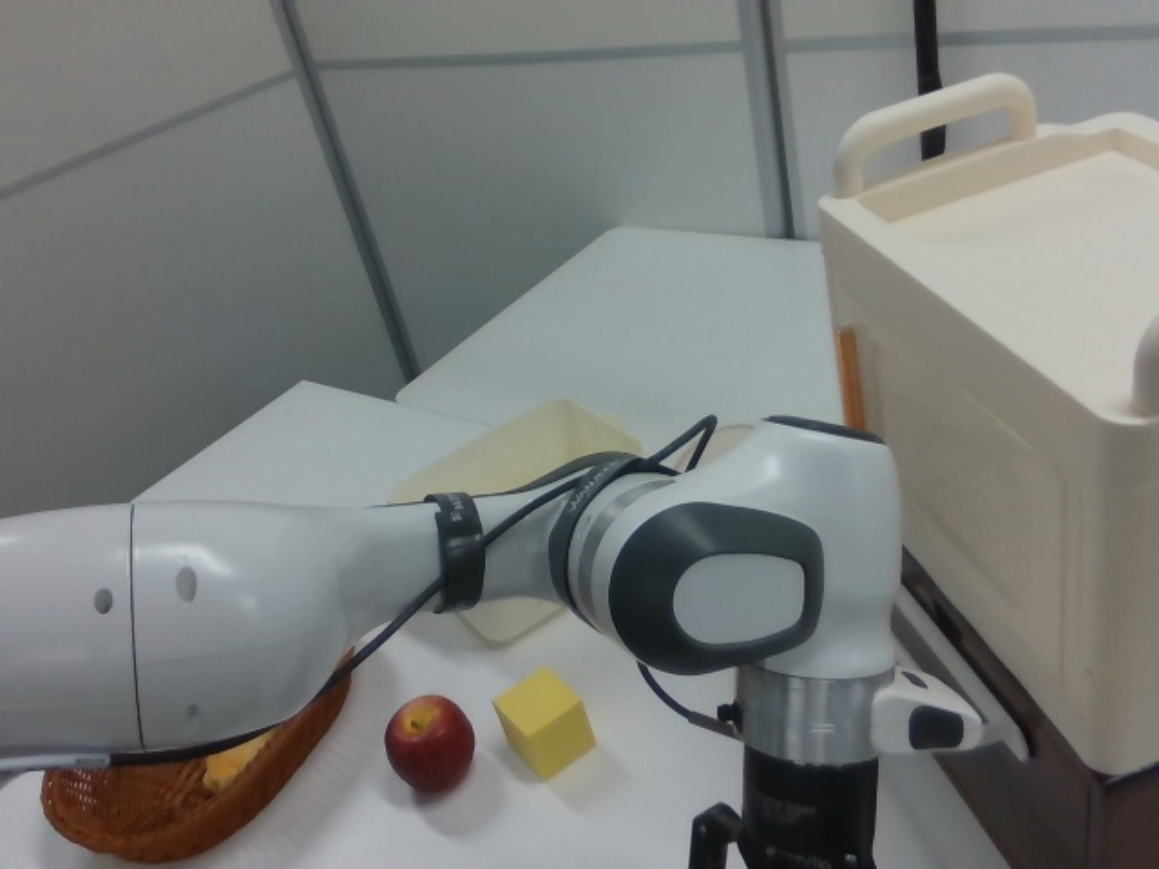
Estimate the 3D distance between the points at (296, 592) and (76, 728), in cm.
9.9
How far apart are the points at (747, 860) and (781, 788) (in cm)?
7.9
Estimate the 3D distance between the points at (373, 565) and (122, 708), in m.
0.153
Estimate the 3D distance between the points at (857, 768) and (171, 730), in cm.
35.9
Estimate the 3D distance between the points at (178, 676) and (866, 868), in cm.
38.6
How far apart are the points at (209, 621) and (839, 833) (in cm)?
35.2
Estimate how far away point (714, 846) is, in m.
0.658
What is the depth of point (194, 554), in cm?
45.5
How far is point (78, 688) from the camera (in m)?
0.435
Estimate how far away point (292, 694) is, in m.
0.476
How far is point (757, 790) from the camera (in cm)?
60.5
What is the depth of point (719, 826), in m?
0.663
